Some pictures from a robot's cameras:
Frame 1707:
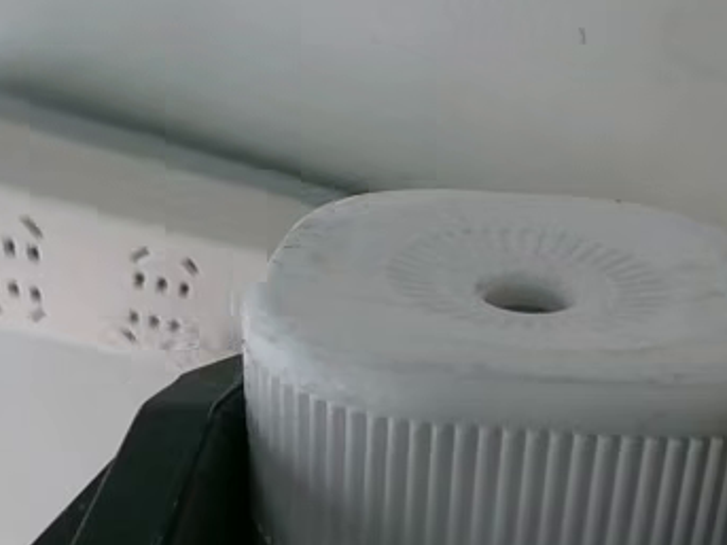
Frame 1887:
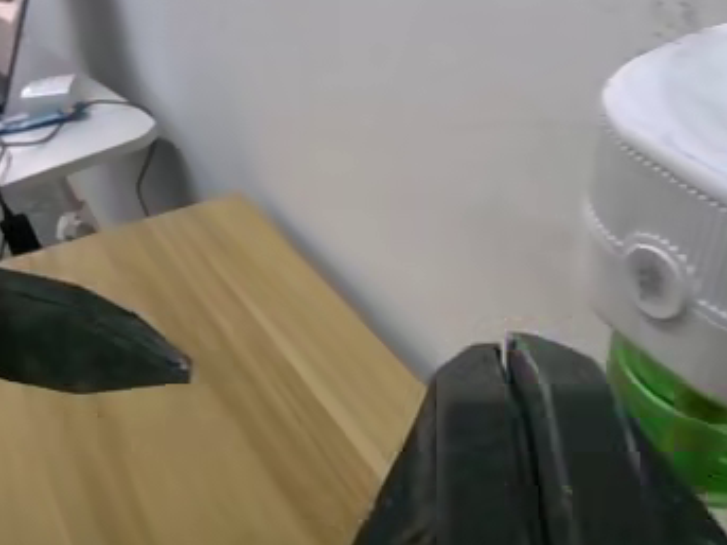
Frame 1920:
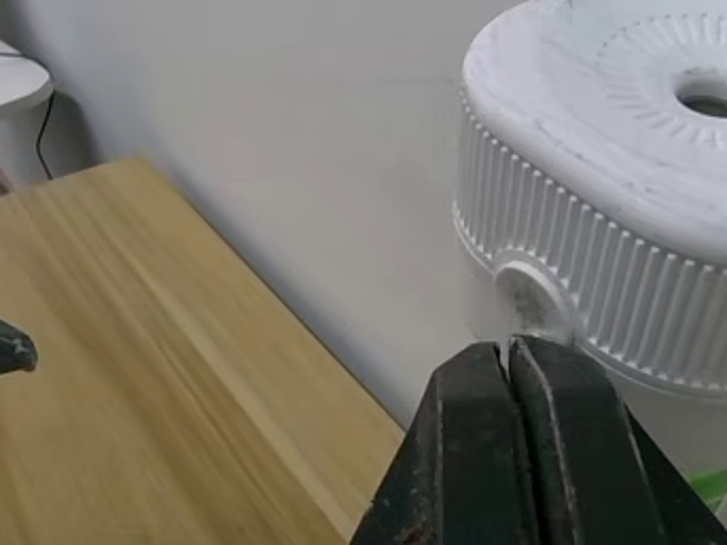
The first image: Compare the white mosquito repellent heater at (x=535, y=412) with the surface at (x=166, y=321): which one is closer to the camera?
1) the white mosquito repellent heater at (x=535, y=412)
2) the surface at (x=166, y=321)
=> 1)
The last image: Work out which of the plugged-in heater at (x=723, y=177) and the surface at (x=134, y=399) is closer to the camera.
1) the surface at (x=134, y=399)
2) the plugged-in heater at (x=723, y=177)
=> 2)
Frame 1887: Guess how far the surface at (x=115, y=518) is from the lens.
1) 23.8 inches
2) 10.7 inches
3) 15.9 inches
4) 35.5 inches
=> 3)
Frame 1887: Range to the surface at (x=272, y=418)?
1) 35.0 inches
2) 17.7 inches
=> 2)
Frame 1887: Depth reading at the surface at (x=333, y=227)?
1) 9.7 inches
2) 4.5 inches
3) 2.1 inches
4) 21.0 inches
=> 4)
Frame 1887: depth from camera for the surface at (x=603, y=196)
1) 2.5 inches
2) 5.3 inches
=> 2)
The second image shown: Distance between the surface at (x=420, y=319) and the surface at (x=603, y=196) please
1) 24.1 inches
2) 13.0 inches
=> 2)
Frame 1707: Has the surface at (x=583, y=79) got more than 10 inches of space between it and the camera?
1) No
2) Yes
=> 1)
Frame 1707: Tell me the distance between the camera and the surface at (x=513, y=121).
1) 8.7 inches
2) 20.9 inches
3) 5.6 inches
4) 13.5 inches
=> 1)
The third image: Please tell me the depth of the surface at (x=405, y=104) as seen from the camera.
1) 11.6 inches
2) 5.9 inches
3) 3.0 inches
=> 1)
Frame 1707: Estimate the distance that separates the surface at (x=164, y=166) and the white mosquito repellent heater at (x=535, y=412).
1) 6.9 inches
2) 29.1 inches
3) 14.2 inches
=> 1)
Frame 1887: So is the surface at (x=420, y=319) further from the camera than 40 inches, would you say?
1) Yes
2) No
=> 2)
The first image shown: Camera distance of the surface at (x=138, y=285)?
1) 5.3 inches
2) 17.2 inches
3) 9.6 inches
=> 3)
